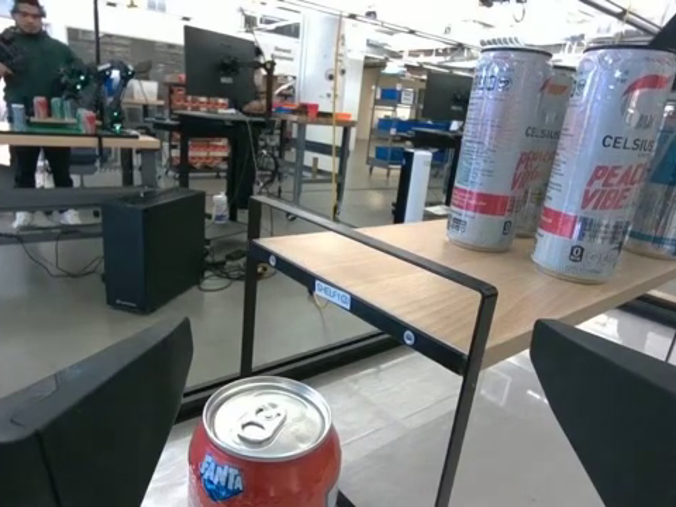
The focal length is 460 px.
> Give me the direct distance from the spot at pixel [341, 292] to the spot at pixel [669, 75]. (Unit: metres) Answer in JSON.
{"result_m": 0.253}
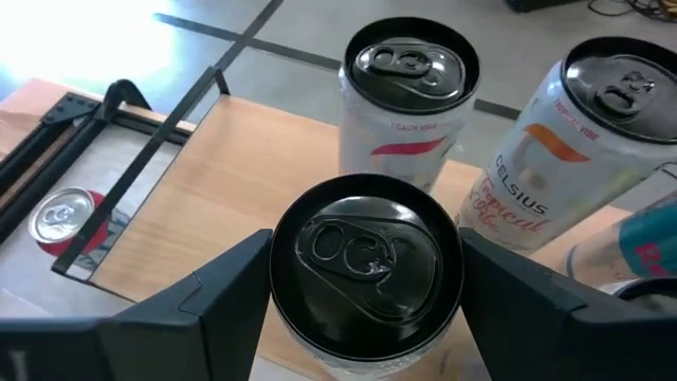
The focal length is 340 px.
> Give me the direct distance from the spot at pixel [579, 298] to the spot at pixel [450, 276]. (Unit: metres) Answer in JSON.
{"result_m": 0.033}
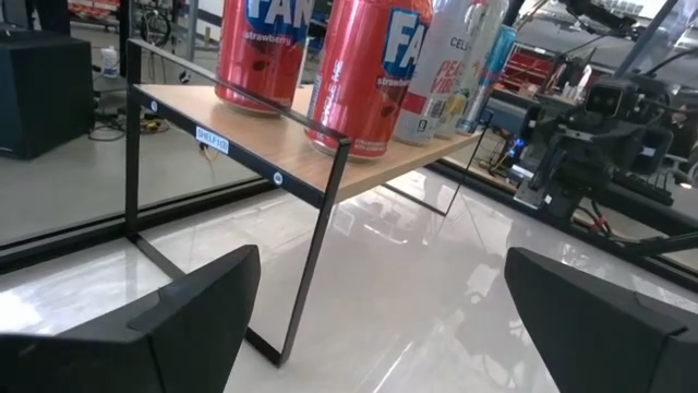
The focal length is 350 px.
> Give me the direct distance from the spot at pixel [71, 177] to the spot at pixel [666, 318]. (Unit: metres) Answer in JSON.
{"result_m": 2.370}
